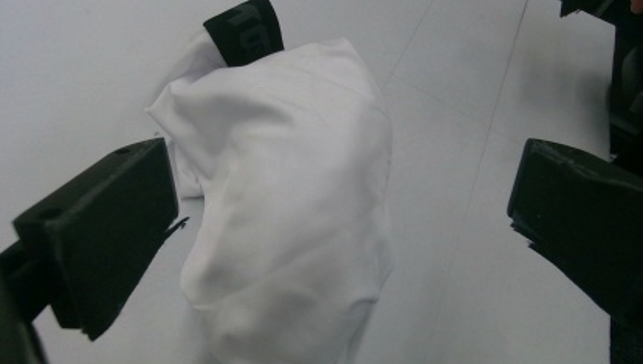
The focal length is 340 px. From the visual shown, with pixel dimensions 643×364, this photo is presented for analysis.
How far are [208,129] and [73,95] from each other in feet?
0.359

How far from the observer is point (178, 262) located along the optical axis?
0.178m

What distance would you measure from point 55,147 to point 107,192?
0.173 metres

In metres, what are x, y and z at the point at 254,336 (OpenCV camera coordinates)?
(-0.026, 0.061, 0.132)

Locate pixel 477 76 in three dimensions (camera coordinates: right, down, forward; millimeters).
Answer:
(141, -95, 303)

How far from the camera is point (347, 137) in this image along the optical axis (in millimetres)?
145

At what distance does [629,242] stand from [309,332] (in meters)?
0.104

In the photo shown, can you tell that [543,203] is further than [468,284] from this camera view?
No

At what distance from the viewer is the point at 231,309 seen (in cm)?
13.3

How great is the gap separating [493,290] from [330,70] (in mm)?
166

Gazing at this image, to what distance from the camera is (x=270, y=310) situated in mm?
130

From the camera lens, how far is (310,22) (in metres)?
0.287

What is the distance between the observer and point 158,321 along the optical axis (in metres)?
0.163

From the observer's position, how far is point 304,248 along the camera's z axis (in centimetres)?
13.0

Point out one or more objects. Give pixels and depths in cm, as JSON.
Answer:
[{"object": "crumpled white cloth", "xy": [295, 197], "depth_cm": 13.4}]

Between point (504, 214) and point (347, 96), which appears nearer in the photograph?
point (347, 96)

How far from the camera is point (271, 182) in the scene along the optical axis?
0.138m

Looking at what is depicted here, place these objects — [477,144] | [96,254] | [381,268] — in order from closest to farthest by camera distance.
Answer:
[96,254]
[381,268]
[477,144]
